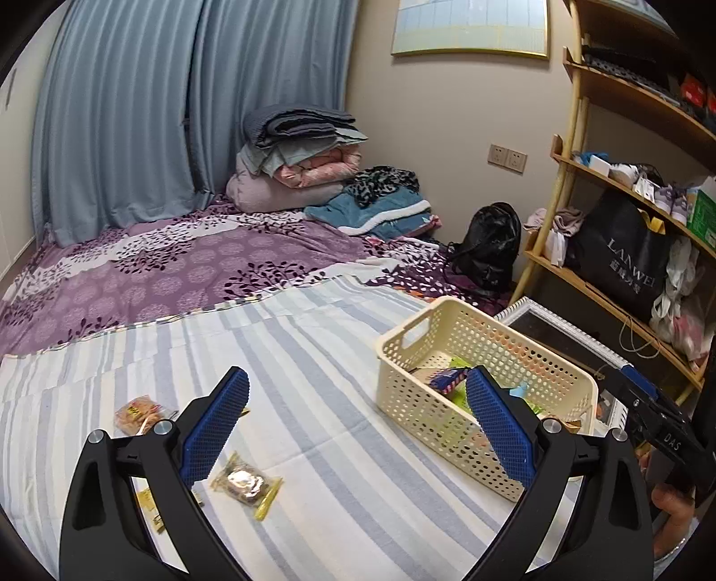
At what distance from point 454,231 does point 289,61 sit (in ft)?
4.58

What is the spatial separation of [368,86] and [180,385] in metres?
1.78

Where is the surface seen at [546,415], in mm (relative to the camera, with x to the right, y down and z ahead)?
(305, 196, 329)

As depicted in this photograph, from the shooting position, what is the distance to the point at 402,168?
53.75 inches

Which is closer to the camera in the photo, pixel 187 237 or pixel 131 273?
pixel 131 273

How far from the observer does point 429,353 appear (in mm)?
450

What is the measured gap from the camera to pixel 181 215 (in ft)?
3.77

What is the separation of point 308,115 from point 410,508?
4.507 ft

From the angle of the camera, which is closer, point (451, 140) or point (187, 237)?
point (187, 237)

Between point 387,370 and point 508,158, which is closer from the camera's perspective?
point 387,370

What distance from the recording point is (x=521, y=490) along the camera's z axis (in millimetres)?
207

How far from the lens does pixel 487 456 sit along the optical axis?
232 millimetres

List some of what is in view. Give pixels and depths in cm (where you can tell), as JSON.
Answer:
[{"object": "bamboo shelf", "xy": [632, 195]}, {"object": "black bag", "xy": [490, 242], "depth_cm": 87.5}, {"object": "cream perforated basket", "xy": [448, 320], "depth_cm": 42.9}, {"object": "orange snack", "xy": [137, 414], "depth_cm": 23.8}, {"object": "clear-and-yellow wrapped snack", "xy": [245, 483]}]

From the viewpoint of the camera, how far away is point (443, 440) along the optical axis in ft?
0.91

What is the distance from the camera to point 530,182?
866 millimetres

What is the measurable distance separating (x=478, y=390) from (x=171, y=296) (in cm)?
76.9

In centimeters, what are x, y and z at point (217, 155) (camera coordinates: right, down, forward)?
(-73.5, -73.6, 120.7)

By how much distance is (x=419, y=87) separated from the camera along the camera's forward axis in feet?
3.63
